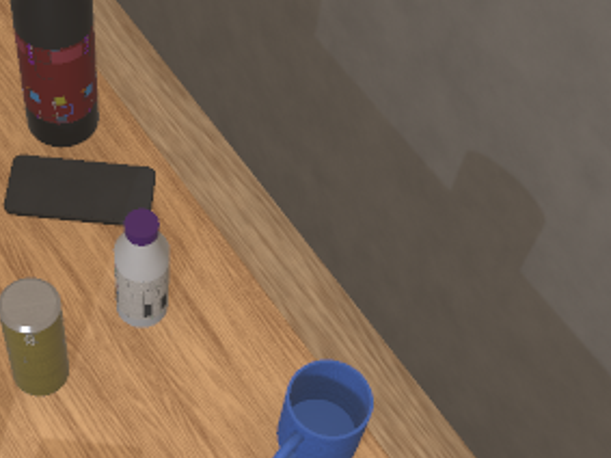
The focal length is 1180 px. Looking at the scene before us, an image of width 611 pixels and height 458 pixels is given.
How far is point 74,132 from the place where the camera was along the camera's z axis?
1196 millimetres

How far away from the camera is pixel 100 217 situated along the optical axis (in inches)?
45.66

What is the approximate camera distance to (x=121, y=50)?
209.8 centimetres

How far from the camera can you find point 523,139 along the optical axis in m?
1.317

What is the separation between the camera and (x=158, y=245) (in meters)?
1.019

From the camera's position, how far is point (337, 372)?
1035 millimetres
